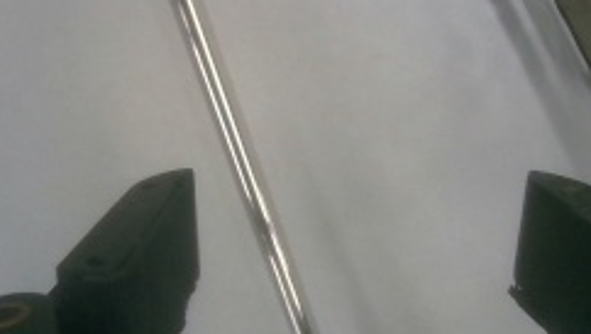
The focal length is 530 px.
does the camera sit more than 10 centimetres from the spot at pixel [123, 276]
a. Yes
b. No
b. No
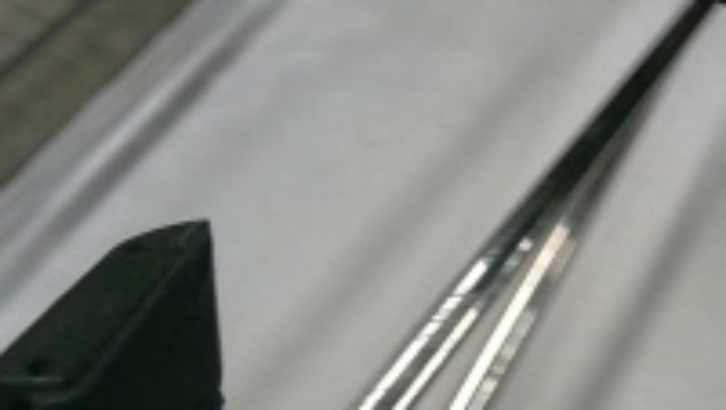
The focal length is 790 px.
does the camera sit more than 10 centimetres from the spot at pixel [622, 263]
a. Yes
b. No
a. Yes
